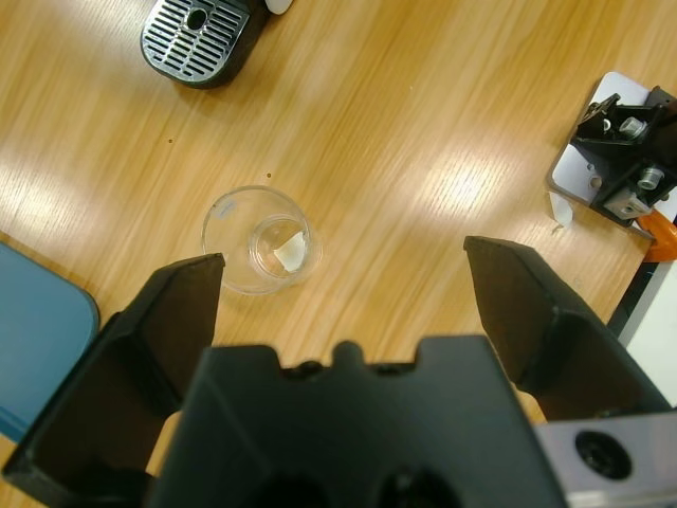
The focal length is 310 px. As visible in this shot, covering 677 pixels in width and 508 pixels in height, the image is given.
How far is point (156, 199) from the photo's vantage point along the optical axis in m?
0.291

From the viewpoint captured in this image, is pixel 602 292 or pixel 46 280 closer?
pixel 602 292

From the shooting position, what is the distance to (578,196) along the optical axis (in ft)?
0.859

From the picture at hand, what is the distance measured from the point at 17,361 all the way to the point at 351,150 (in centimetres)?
38.8

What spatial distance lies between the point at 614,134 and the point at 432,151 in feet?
0.464

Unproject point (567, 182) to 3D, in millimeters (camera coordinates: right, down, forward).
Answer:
(186, -77, 262)

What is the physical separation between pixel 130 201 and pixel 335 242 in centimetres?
19.6

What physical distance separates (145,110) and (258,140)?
0.366 feet

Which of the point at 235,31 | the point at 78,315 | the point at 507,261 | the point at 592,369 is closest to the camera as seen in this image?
the point at 592,369

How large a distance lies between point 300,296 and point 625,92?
1.069 ft

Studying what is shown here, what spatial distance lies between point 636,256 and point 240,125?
36.6 centimetres

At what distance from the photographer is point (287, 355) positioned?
28.7cm

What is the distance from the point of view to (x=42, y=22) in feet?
0.958

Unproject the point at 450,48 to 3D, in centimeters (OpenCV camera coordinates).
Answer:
(9.1, -19.7, 27.2)

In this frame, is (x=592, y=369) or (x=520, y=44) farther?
(x=520, y=44)

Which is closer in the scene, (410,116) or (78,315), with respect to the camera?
(410,116)

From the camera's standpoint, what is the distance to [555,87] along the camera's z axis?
0.268 metres

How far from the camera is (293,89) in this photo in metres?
0.281

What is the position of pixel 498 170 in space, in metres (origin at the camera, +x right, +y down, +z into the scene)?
(0.133, -0.090, 0.272)

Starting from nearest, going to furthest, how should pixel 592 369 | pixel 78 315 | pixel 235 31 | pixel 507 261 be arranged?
pixel 592 369 < pixel 507 261 < pixel 235 31 < pixel 78 315

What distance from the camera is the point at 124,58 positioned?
289 millimetres

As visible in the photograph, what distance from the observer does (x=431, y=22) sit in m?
0.272

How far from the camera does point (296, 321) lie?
0.286 meters
